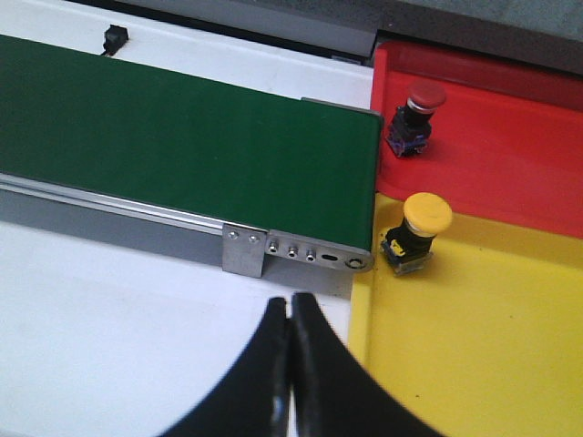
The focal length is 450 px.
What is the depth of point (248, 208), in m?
0.34
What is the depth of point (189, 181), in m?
0.34
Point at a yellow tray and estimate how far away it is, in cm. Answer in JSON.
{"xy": [483, 364], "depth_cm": 35.5}
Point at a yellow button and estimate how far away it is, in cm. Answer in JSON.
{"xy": [421, 227], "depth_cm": 33.9}
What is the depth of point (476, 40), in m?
0.51
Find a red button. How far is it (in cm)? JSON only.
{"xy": [419, 106], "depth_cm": 43.1}
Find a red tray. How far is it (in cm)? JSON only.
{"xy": [510, 146], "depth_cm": 51.1}
